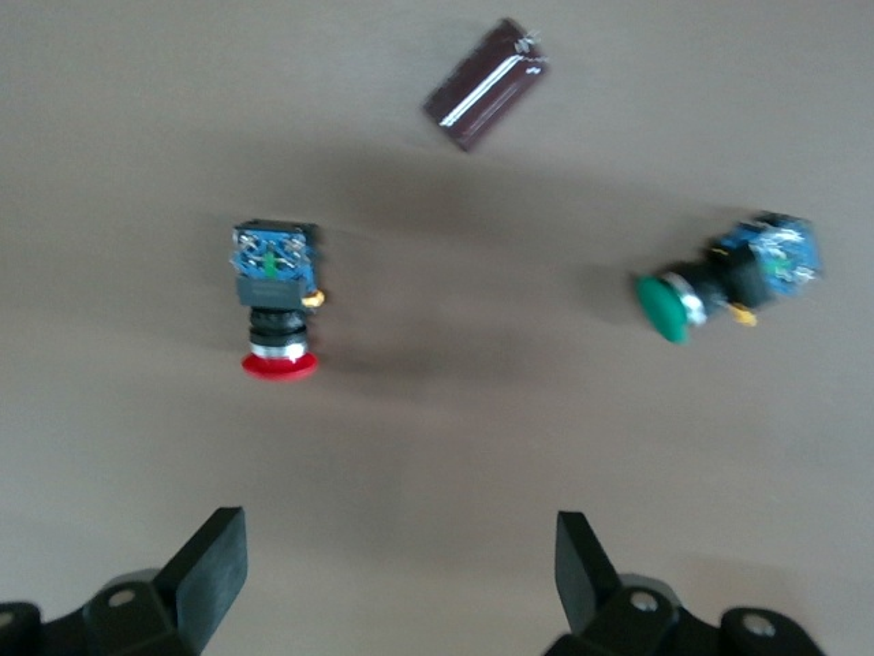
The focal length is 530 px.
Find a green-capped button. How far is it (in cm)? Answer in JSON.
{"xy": [731, 278], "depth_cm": 25.8}
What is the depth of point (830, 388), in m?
0.308
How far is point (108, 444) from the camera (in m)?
0.323
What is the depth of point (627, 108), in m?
0.251
